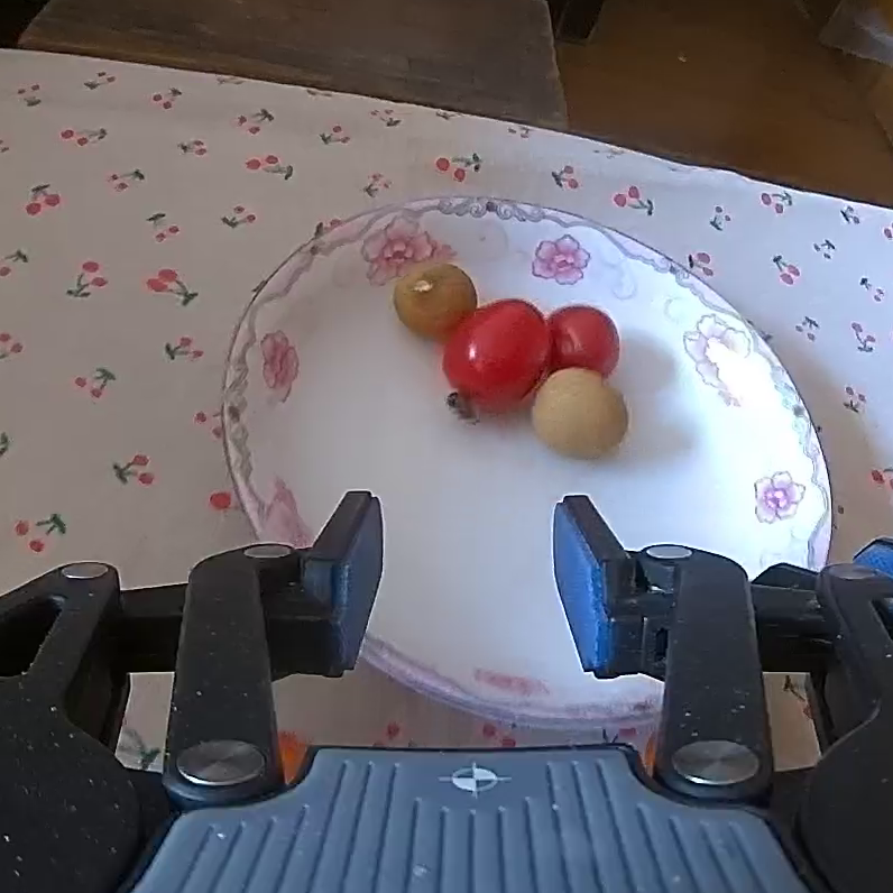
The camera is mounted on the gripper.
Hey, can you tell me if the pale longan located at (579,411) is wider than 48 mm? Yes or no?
No.
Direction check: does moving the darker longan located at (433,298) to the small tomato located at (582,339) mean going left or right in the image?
Right.
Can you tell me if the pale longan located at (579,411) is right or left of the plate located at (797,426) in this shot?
Left.
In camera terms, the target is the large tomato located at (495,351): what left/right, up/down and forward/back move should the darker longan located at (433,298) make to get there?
20 mm to the right / 17 mm down / 18 mm back.
